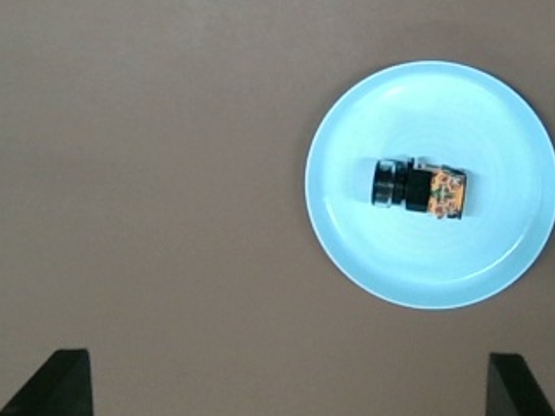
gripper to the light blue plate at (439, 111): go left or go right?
right
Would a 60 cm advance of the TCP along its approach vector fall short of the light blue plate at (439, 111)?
nope
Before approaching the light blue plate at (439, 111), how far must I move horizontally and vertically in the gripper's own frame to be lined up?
right: 9.0 cm, then up: 5.0 cm
